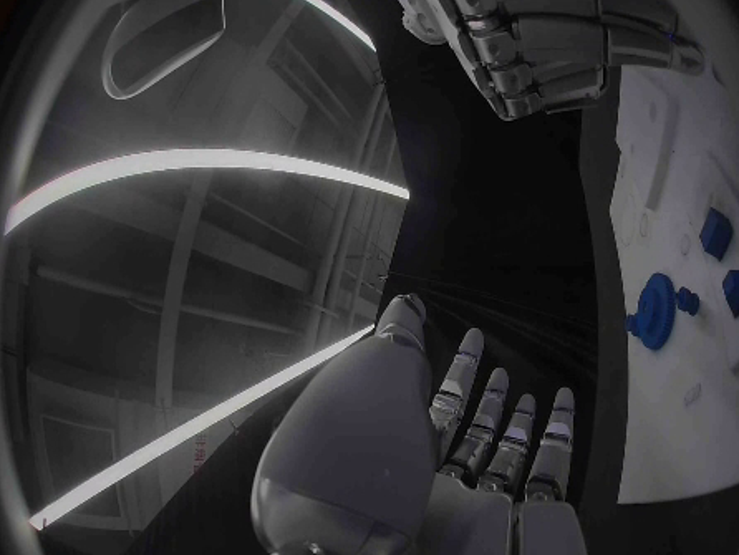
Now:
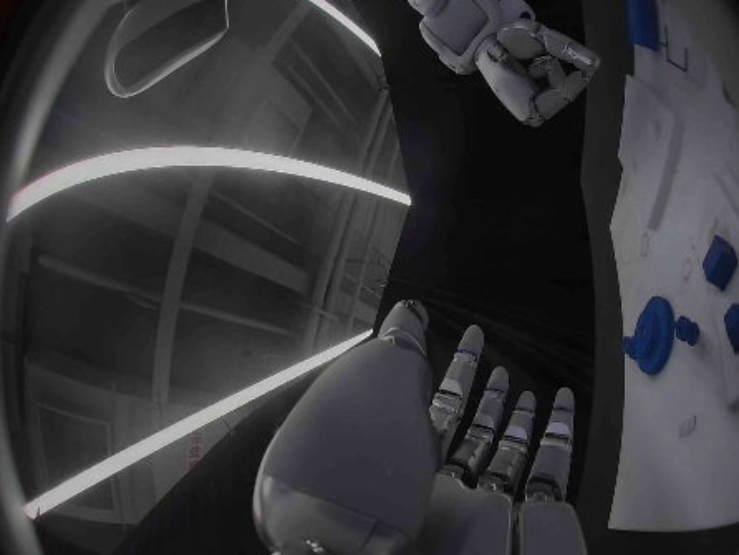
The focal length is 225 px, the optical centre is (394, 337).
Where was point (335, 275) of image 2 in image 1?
[335, 272]
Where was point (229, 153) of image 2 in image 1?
[226, 153]
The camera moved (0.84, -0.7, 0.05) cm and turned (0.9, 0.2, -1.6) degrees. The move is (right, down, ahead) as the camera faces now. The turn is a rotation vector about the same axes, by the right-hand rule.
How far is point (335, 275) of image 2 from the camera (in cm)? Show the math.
In image 1: (335, 272)
Lens distortion: too large to triangulate
Estimated depth ≈ 284.3 cm
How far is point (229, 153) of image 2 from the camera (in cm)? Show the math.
In image 1: (226, 153)
Lens distortion: too large to triangulate
Estimated depth ≈ 99.3 cm
